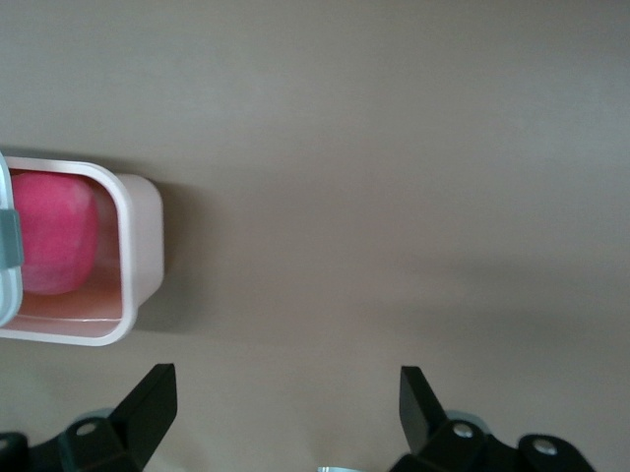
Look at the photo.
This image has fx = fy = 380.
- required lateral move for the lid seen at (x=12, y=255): left
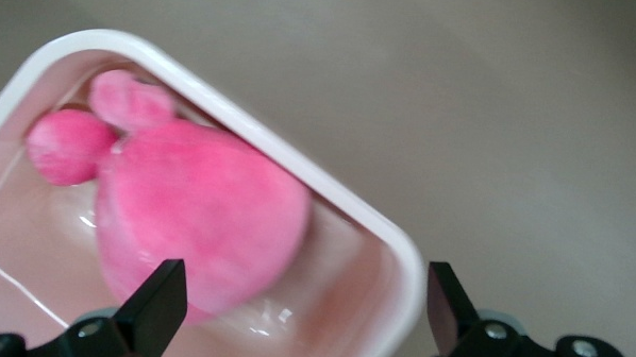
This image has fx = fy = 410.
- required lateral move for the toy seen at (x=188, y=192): left
